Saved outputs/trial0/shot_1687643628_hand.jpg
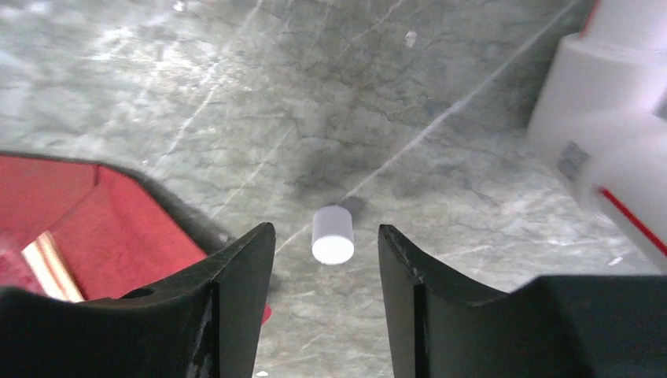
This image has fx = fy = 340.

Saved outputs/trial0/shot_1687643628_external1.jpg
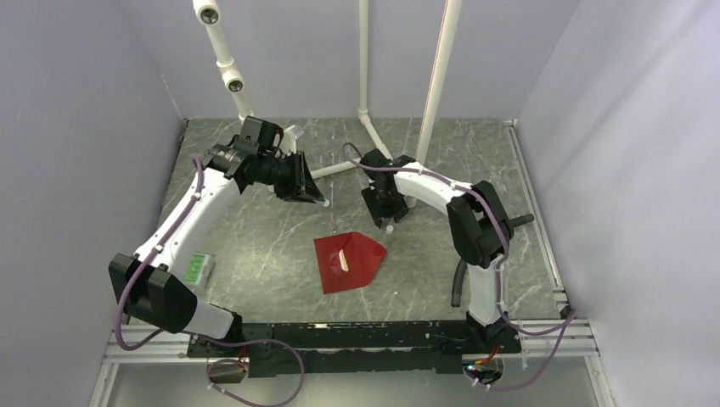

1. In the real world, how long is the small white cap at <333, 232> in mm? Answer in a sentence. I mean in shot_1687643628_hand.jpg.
That's around 29 mm.
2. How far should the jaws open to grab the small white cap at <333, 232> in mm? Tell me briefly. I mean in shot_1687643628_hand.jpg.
19 mm wide.
